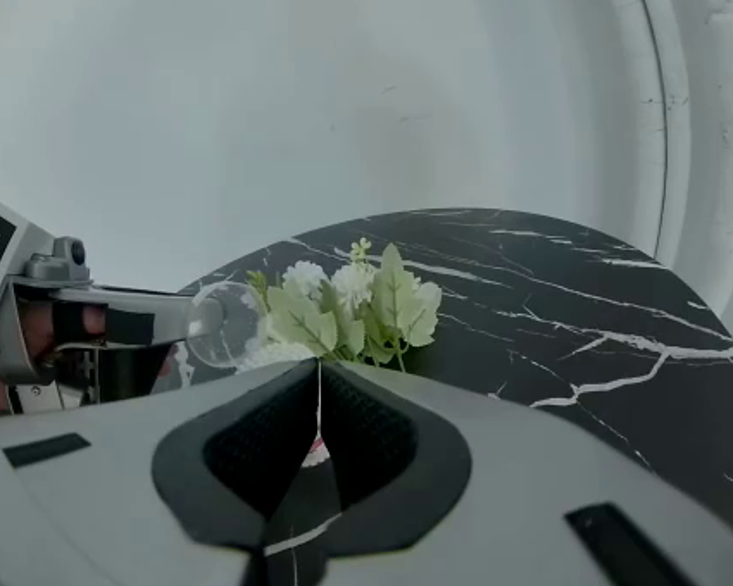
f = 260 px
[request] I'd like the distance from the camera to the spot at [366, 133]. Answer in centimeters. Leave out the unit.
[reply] 51.9
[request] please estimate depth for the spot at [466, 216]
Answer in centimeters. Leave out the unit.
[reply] 47.9
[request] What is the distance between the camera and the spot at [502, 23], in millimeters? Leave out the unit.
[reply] 392
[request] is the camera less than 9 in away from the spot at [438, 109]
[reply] no
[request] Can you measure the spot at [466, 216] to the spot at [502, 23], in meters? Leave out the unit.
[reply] 0.501
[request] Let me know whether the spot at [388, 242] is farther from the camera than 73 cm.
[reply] no
